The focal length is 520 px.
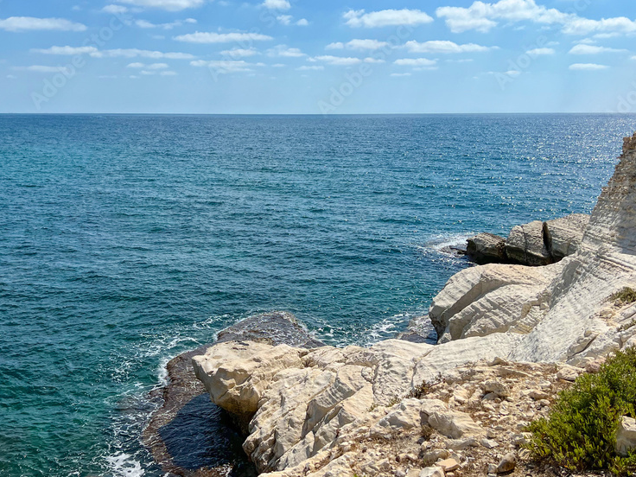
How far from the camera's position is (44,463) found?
16.4 meters

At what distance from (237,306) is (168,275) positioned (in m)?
6.13

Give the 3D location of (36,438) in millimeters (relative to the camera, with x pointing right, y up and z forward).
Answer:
(-9660, -6868, 17535)

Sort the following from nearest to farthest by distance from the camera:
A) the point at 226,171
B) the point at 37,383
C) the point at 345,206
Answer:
the point at 37,383
the point at 345,206
the point at 226,171

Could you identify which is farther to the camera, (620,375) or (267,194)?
(267,194)

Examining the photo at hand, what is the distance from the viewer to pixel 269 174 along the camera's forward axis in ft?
233

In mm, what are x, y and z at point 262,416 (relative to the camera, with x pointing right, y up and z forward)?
(-1761, -5602, 16249)

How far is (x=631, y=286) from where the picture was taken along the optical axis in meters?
12.6

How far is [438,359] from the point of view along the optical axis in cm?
1354

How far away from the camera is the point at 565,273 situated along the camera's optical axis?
53.6 ft

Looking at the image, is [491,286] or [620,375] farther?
[491,286]

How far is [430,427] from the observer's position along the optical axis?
8095 millimetres

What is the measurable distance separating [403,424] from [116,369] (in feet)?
55.5

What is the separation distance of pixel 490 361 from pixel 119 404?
48.1 feet

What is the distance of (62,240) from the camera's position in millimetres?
37316

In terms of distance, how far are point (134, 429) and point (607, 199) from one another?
59.0 ft

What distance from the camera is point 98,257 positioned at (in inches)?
1334

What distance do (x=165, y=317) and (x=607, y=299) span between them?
2042cm

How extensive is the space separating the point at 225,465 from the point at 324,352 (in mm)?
4993

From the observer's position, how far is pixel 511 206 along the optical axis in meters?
53.1

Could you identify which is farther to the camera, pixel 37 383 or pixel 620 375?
pixel 37 383

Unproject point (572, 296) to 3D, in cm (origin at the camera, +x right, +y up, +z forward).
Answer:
(692, -159, 1418)

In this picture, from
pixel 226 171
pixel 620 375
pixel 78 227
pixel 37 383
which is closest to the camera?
pixel 620 375
